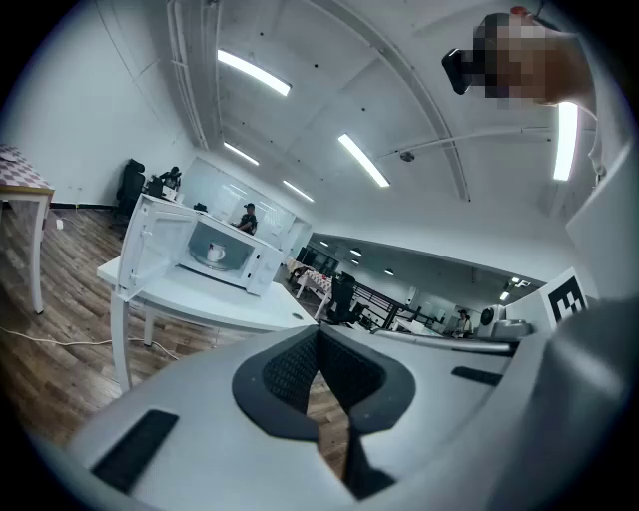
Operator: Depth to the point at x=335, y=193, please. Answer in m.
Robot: 5.432 m
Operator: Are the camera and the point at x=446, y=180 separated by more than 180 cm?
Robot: Yes
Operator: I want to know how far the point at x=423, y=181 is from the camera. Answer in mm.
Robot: 2707 mm
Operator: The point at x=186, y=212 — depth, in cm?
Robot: 38.0 cm
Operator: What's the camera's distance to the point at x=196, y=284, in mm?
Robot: 481 mm
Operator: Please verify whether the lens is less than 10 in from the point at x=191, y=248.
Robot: No
